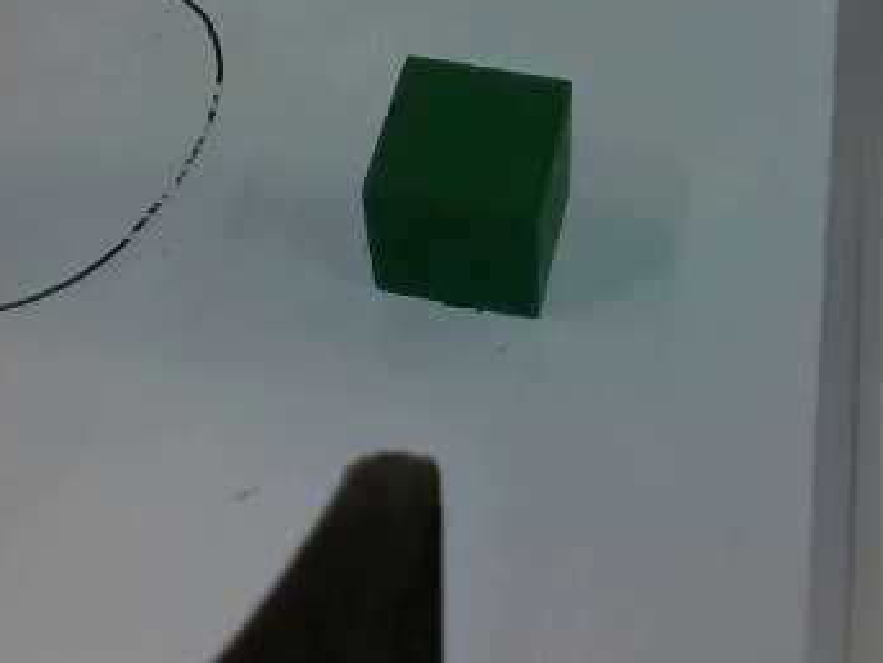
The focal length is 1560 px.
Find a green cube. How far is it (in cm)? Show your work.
Position in the image: (468, 173)
Endpoints: (448, 302), (485, 68)
Size in pixels = √((485 − 448)² + (302 − 68)²) = 237 px
Physical size ≈ 6.6 cm
Distance = focal length × physical size / size in pixels = 1560 × 6.6 / 237 = 43.4 cm
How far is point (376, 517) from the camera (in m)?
0.105
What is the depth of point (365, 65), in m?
0.504
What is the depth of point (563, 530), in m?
0.394
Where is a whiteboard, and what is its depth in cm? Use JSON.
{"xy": [29, 507], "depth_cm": 40.4}
